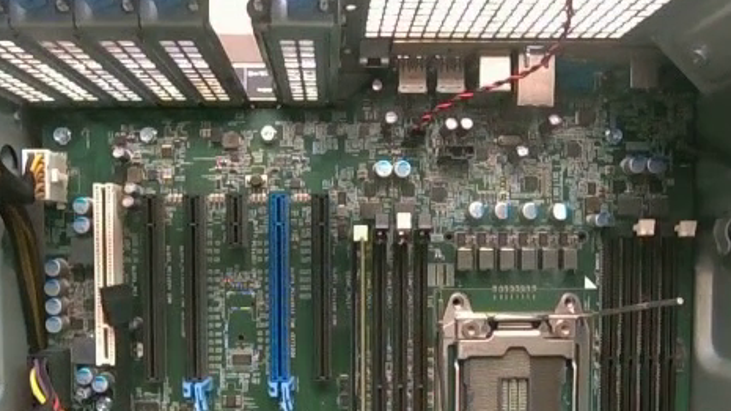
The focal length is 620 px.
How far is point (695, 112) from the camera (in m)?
0.307
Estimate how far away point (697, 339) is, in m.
0.310
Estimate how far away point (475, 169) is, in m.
0.305
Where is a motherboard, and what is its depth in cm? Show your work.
Location: (367, 288)
Edge pixels: (52, 338), (690, 318)
Span in pixels = sqrt((690 - 52)^2 + (338 - 318)^2) = 638 px
Actual span: about 31.8 cm
Distance = focal length * actual span / span in pixels = 620 * 31.8 / 638 = 30.9 cm
